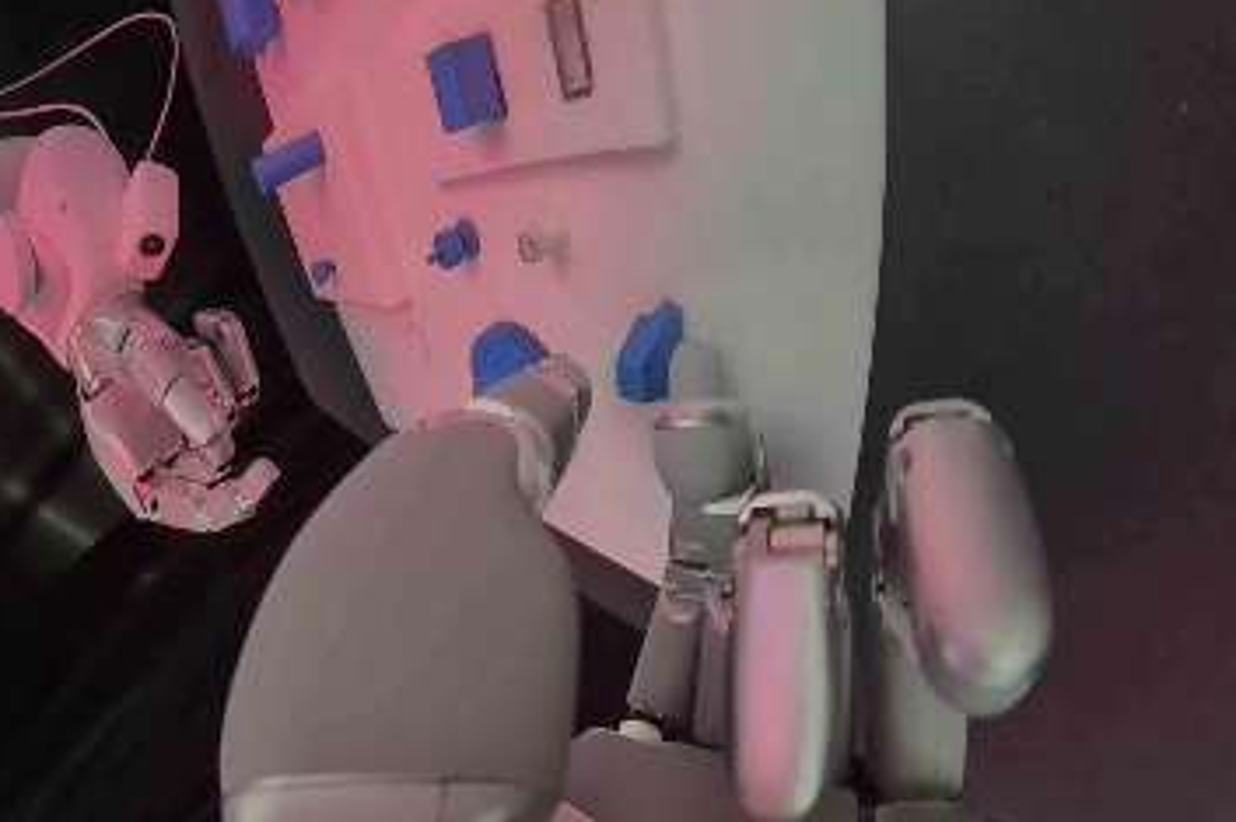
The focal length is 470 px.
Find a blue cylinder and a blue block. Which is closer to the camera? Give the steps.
Blue cylinder: pixel (299, 155), depth ≈ 19.5 cm
Blue block: pixel (460, 75), depth ≈ 11.8 cm
Depths: 11.8 < 19.5
Answer: blue block
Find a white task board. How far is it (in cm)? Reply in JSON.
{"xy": [758, 22], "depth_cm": 8.6}
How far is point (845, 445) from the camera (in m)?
0.130
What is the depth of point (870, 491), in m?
0.131
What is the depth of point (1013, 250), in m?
0.079
